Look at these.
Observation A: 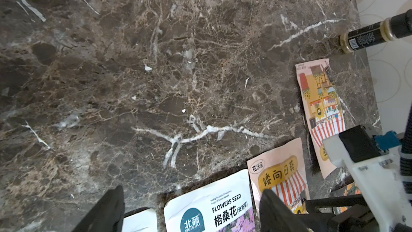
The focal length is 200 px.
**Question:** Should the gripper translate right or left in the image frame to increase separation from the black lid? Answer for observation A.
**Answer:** left

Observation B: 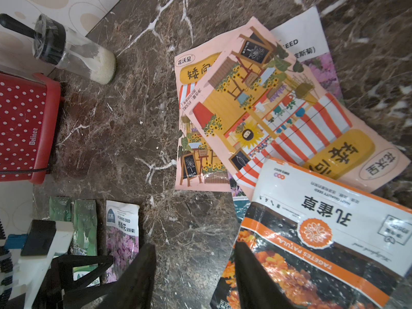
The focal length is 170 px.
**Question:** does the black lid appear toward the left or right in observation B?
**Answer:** left

